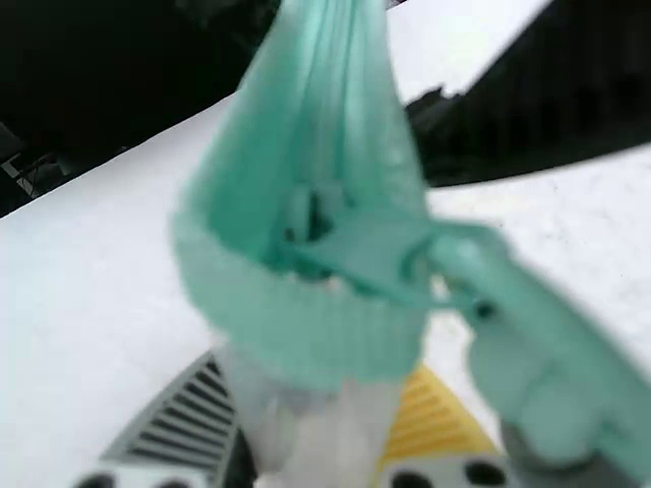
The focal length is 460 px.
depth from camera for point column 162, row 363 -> 30.3 cm.
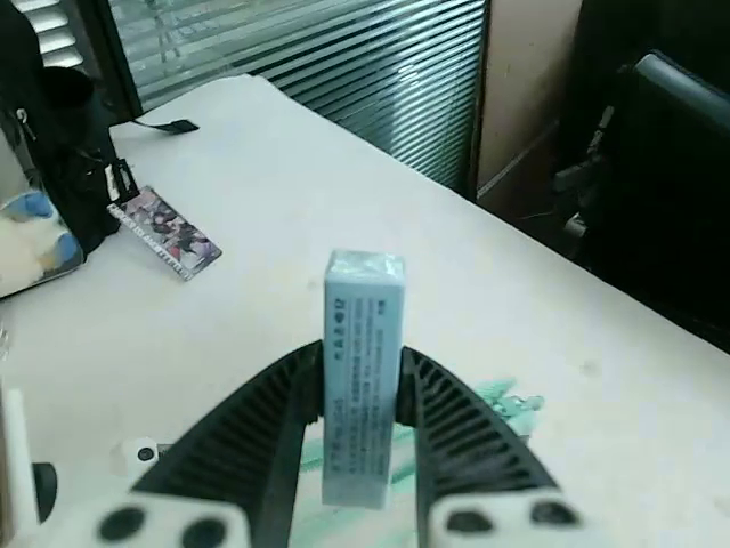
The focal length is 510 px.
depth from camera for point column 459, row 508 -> 8.0 cm.
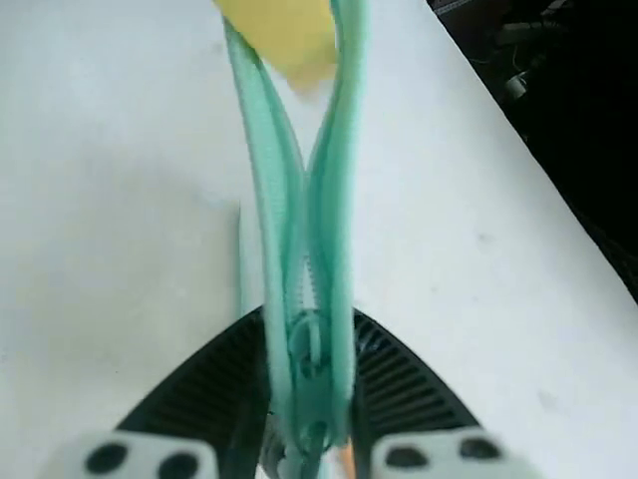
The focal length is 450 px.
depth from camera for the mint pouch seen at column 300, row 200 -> 11.5 cm.
